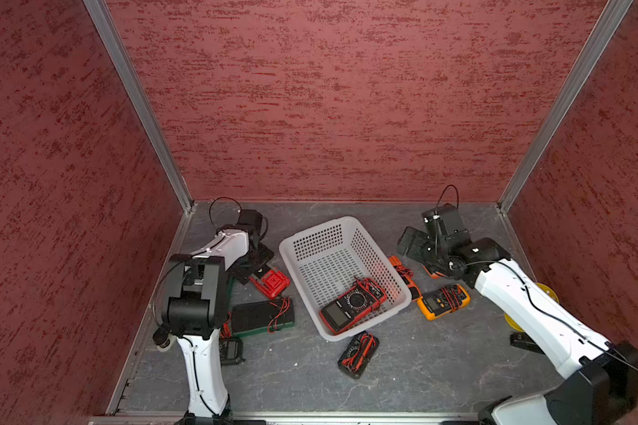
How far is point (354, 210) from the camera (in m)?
1.220
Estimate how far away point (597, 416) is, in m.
0.416
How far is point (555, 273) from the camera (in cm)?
100.5
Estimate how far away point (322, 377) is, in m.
0.843
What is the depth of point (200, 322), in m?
0.559
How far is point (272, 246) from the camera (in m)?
0.985
